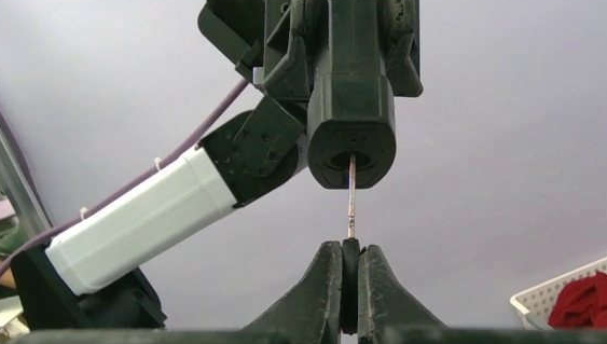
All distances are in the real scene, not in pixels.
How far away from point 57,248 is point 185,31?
400mm

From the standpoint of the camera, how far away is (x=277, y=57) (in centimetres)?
21.7

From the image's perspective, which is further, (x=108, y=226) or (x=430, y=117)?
(x=430, y=117)

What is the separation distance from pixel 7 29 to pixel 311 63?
68.1cm

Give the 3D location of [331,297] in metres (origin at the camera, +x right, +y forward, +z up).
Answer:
(0.006, 0.097, -0.026)

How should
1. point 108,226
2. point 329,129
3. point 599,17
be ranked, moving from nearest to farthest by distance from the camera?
point 329,129 < point 108,226 < point 599,17

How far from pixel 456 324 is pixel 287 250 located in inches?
12.14

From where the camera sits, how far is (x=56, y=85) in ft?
2.313

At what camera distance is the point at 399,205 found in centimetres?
71.9

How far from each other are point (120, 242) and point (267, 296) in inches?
15.45

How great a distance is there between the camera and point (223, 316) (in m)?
0.742

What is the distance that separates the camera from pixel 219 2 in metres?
0.326

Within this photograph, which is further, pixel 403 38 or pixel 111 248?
pixel 111 248

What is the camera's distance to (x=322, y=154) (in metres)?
0.155

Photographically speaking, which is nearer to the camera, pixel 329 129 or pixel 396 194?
pixel 329 129

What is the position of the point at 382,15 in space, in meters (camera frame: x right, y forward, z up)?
(0.027, 0.159, 0.053)

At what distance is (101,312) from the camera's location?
41.5cm

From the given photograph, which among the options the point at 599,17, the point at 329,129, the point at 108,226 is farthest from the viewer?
the point at 599,17

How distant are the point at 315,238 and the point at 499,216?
299mm

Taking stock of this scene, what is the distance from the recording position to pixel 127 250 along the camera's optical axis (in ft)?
1.258

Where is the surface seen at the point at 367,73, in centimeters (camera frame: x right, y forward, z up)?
(2.0, 14.6, 3.0)

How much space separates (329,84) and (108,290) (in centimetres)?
36.1

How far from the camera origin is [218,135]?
33.6 centimetres
